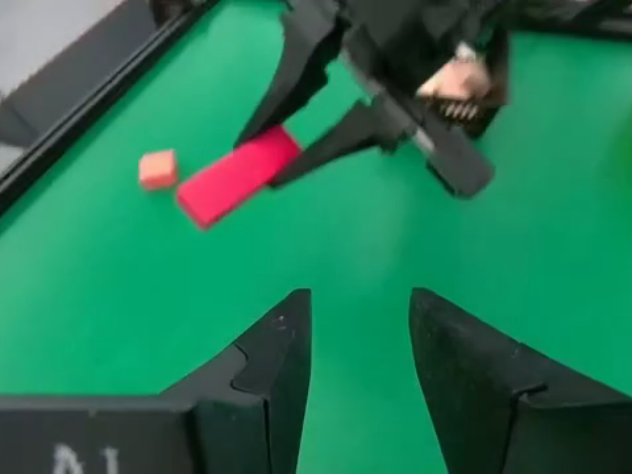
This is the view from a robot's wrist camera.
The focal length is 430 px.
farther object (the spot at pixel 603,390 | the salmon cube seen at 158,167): The salmon cube seen at 158,167
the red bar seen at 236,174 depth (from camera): 231 millimetres
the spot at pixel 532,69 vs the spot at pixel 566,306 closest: The spot at pixel 566,306
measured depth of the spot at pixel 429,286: 325 millimetres
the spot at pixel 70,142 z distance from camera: 449 millimetres
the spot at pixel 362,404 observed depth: 274 millimetres
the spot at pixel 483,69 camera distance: 462 millimetres
